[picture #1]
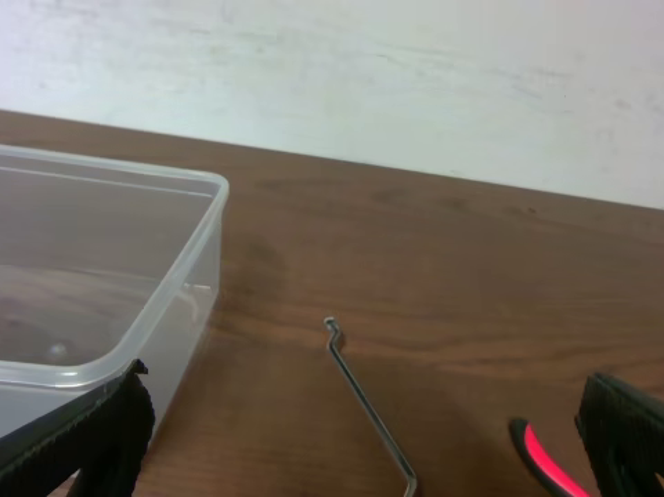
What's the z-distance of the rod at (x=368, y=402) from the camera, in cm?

29.5 cm.

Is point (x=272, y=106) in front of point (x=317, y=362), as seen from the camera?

no

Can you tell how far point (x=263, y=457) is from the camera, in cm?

I'd say 25.9 cm.

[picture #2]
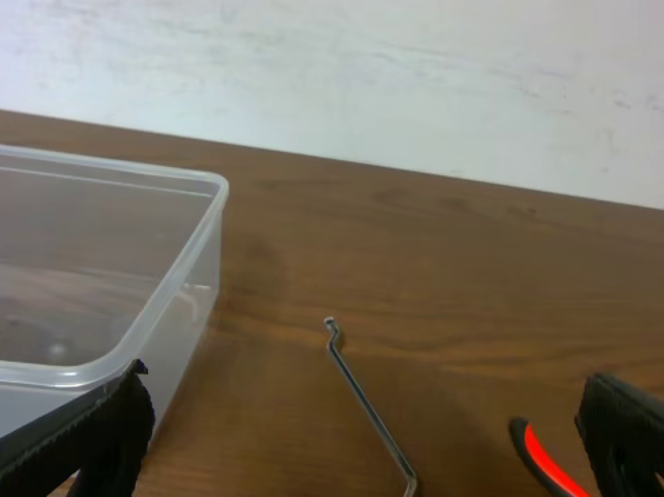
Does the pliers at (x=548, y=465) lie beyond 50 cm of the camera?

no

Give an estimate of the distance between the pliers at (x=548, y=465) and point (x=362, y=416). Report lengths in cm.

They're about 11.4 cm apart.

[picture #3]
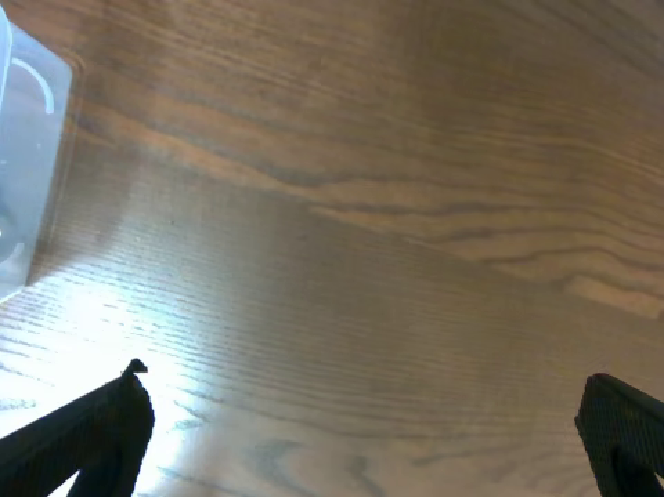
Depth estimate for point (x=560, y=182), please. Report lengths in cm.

It's about 35.3 cm away.

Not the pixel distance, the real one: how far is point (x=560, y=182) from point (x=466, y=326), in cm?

My estimate is 14.0 cm.

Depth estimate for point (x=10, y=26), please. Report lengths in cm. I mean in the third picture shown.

It's about 22.1 cm away.

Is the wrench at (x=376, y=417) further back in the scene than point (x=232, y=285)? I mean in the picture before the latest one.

no

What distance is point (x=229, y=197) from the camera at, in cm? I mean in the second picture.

I'd estimate 50.4 cm.

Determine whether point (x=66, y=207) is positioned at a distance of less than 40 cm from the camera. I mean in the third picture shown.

yes

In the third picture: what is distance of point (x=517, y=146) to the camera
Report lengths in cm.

Depth: 34.5 cm.

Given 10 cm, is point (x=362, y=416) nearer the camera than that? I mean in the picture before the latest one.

no

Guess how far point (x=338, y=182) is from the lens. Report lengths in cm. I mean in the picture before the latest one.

That's 55.8 cm.

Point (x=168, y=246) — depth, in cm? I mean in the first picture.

Estimated at 35.0 cm.

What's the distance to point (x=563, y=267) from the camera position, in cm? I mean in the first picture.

Its depth is about 45.1 cm.

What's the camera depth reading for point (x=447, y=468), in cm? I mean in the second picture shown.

I'd say 26.0 cm.

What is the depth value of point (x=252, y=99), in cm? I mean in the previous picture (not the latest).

It's 57.2 cm away.

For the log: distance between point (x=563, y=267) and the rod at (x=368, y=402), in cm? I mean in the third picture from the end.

approx 27.9 cm

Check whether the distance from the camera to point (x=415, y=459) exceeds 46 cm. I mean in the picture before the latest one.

no

